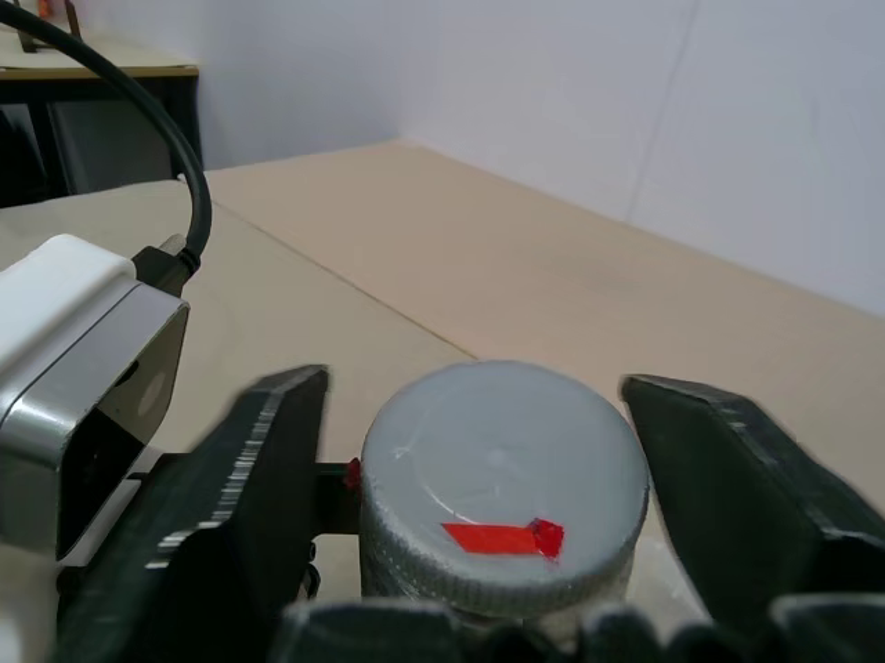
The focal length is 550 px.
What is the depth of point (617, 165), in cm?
68.1
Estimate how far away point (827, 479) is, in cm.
6.3
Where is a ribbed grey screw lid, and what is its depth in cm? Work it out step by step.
Location: (487, 442)
Opposite edges: (362, 486), (648, 492)
Apparent size = sqrt((648 - 362)^2 + (492 - 486)^2) = 286 px
True size ≈ 4.2 cm
Depth = focal length * true size / apparent size = 550 * 4.2 / 286 = 8.1 cm
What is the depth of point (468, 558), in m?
0.069
